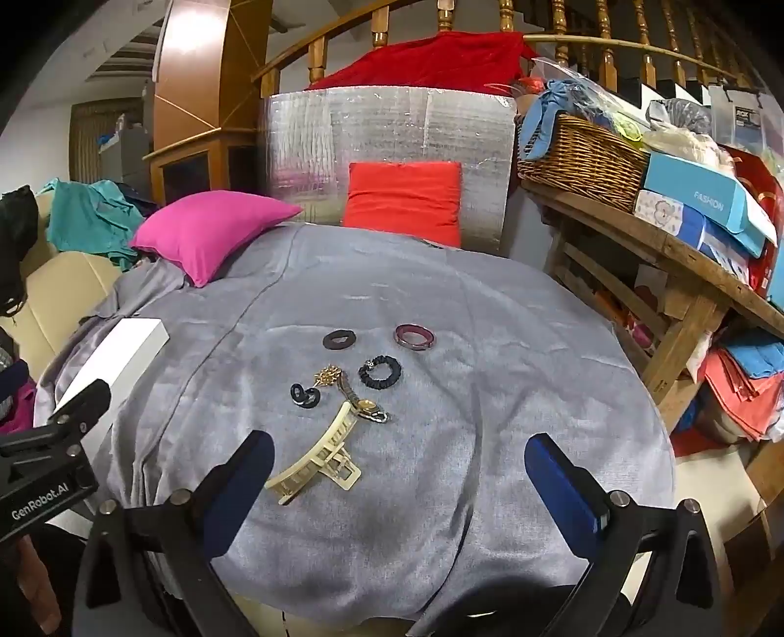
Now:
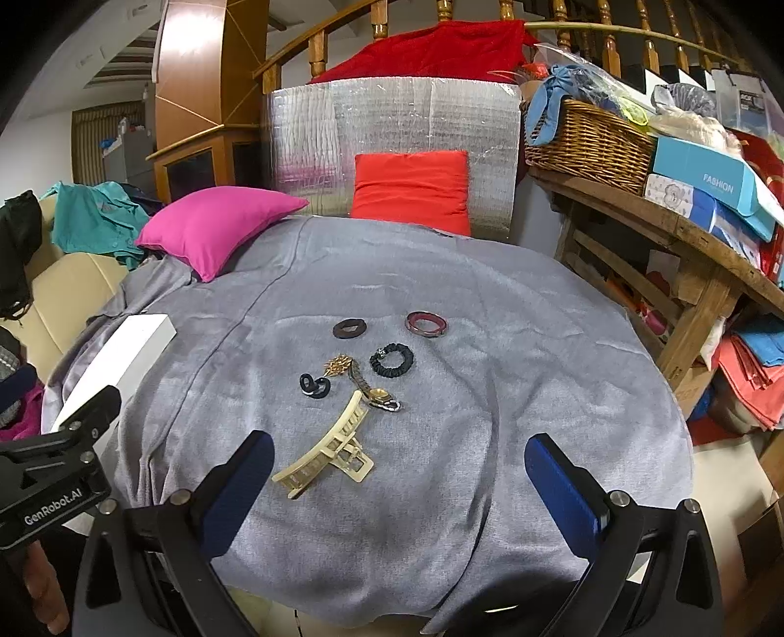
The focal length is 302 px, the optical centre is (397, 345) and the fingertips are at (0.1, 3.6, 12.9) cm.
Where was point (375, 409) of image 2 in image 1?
[363, 420]
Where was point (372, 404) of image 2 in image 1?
[360, 415]
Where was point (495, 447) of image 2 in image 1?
[477, 459]
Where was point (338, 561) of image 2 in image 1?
[328, 565]
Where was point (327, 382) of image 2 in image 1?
[316, 393]
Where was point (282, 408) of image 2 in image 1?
[274, 416]
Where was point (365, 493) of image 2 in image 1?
[353, 500]
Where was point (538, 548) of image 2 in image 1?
[518, 555]
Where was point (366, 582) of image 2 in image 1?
[353, 585]
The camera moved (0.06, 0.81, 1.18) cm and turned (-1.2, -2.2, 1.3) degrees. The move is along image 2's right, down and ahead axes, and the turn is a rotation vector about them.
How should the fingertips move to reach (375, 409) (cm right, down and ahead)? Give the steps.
Same point in image 1: (363, 420)
Lens distortion: small
Corrected for the turn = (363, 420) rotated by (1.2, 2.2, -1.3) degrees = (376, 414)
Shift in y = 414 - 409 = 5 px, too small to triangulate
Depth by eye ~ 32.4 cm
Right of the camera = (x - centre x) * depth / focal length = (375 - 397) * 32.4 / 302 = -2.4 cm
Down from the camera = (y - centre y) * depth / focal length = (409 - 345) * 32.4 / 302 = 6.9 cm
Offset = (right, down, depth) - fingertips = (-2.4, 6.9, 32.4) - (0.1, 3.6, 12.9) = (-2.5, 3.3, 19.5) cm
If I closed now, would that point be between the fingertips? no
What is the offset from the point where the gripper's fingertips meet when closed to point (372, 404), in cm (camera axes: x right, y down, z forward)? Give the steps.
Same point in image 1: (360, 415)
Lens distortion: small
Corrected for the turn = (360, 415) rotated by (1.2, 2.2, -1.3) degrees = (373, 409)
Shift in y = 409 - 404 = 5 px, too small to triangulate
Depth by eye ~ 32.4 cm
Right of the camera = (x - centre x) * depth / focal length = (372 - 397) * 32.4 / 302 = -2.7 cm
Down from the camera = (y - centre y) * depth / focal length = (404 - 345) * 32.4 / 302 = 6.3 cm
Offset = (right, down, depth) - fingertips = (-2.7, 6.3, 32.4) - (0.1, 3.6, 12.9) = (-2.8, 2.7, 19.5) cm
If I closed now, would that point be between the fingertips? no
